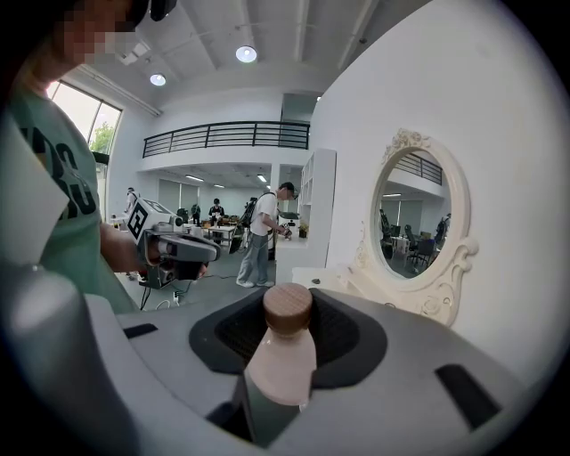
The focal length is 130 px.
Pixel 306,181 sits 194.3 cm from the camera.
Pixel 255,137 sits 340.1 cm from the camera.
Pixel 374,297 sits 52.7 cm from the camera.
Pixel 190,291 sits 155.4 cm from the camera.
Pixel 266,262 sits 189.0 cm from the camera.
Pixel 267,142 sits 345.6 cm from the camera.
